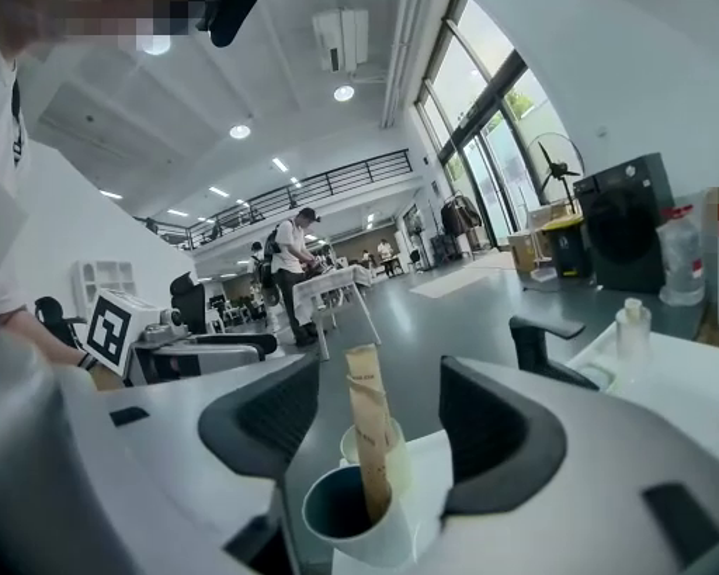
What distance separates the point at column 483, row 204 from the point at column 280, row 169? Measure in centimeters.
639.4 centimeters
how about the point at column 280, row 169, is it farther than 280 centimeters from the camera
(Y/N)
Y
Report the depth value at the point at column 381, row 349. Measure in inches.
73.6 inches
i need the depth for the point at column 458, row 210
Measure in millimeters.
3849 millimeters
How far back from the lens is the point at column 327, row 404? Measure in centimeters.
132.7 centimeters
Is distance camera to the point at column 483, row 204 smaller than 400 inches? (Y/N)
Y
